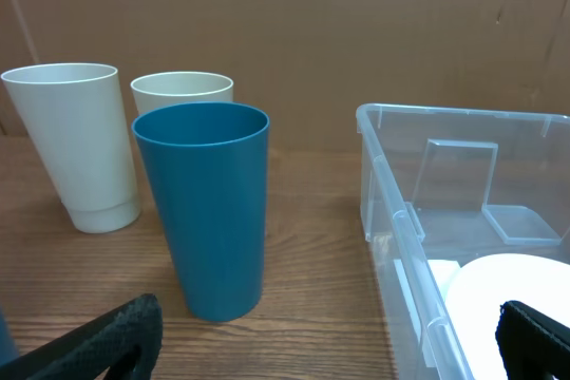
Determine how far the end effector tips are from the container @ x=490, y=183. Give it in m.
About 0.42m

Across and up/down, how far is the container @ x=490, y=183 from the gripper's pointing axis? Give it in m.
Right 0.21m, down 0.12m

